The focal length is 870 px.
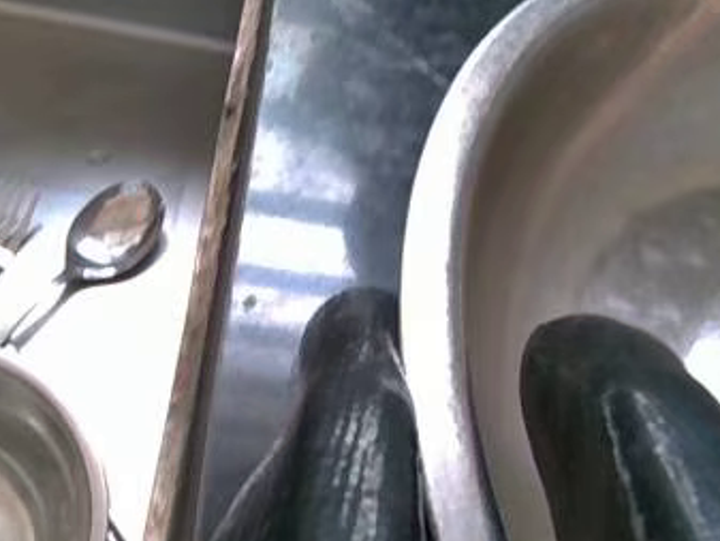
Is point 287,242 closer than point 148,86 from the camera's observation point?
Yes

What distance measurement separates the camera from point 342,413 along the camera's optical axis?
0.240ft

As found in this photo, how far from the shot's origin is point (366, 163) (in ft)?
0.488

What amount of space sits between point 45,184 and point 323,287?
1.155 ft

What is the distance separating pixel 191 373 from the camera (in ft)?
0.423

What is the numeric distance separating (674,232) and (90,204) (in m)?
0.340

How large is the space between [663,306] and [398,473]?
0.089m

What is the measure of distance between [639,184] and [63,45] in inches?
16.80

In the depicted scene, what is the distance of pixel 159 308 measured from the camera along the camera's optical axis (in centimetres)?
40.1

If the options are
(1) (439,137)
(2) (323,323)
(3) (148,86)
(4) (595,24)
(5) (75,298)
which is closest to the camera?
(2) (323,323)

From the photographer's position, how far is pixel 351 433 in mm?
70

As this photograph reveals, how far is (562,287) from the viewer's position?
139 mm

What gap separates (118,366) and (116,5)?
239 millimetres

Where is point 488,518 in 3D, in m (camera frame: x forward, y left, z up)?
(0.073, -0.011, -0.021)

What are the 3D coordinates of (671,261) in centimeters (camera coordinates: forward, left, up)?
(15.0, -5.4, 0.1)

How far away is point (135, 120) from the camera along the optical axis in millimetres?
477

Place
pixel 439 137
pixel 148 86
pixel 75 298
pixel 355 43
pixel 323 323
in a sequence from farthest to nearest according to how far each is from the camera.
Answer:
pixel 148 86 → pixel 75 298 → pixel 355 43 → pixel 439 137 → pixel 323 323

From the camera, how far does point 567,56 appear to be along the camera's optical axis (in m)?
0.137

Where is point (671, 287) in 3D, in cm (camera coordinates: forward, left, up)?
(14.6, -5.3, -0.3)

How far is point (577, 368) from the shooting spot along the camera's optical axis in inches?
3.19

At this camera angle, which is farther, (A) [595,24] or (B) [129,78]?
(B) [129,78]

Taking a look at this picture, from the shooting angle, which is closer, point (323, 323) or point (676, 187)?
point (323, 323)

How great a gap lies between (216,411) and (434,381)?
4.1cm
